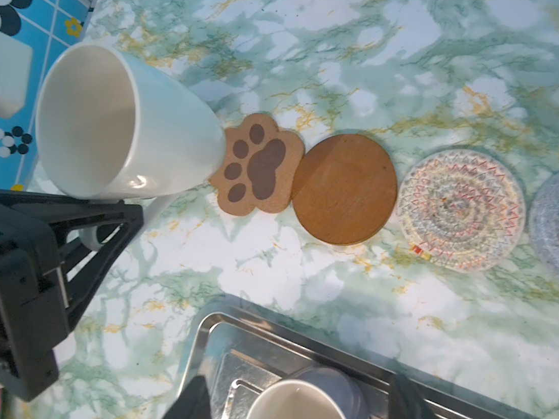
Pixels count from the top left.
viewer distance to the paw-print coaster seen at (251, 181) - 39 centimetres.
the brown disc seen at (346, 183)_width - 11 centimetres.
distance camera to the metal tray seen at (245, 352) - 35 centimetres.
